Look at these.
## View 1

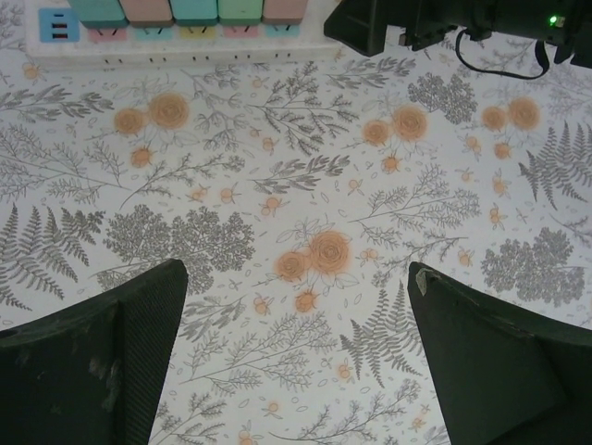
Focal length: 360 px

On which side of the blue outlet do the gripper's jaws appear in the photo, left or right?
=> right
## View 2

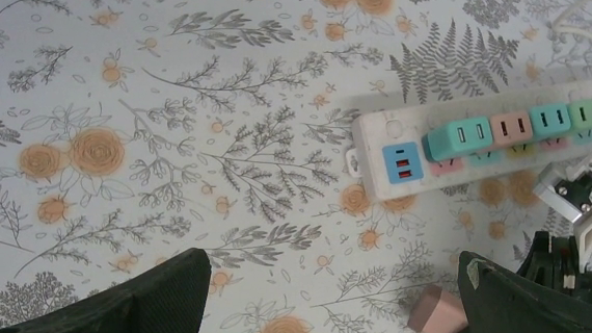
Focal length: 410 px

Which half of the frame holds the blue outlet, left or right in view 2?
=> right
